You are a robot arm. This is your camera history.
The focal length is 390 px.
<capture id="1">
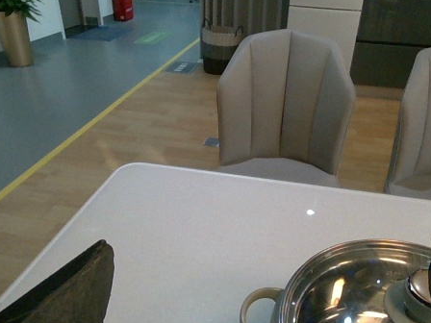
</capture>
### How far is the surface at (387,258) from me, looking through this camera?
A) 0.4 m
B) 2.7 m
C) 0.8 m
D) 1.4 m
A)

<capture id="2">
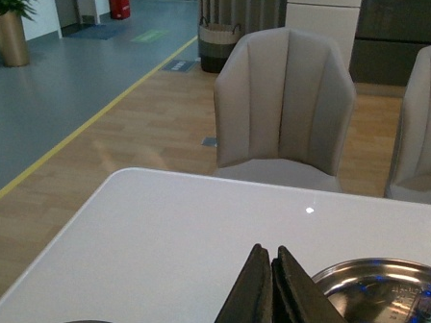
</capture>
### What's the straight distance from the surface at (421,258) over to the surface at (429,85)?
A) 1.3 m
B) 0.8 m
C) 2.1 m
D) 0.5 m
B)

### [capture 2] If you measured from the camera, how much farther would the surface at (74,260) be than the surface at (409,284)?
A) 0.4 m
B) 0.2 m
B)

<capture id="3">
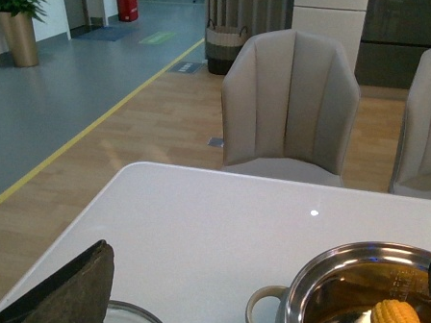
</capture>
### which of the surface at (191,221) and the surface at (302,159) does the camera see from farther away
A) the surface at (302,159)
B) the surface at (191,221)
A)

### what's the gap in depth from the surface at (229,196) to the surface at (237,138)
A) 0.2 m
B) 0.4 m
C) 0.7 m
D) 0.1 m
C)

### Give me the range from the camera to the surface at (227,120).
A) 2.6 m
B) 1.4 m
B)

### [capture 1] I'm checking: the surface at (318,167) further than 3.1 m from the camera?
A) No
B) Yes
A)

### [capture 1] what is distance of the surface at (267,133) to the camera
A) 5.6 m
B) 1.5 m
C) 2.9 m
B)

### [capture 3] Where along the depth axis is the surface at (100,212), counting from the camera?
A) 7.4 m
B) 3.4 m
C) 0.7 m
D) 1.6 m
C)

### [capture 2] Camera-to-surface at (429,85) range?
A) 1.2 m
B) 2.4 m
A)

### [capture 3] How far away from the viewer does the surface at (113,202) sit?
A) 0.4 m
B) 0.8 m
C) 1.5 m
B)

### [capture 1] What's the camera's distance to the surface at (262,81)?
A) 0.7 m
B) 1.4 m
B)

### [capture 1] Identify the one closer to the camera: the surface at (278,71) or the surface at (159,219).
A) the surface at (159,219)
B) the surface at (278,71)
A)

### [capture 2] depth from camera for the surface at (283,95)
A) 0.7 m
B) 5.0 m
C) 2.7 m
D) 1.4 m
D)

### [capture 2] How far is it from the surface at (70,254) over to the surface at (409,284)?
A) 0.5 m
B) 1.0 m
A)

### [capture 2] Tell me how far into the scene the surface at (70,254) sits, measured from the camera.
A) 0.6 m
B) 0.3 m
A)

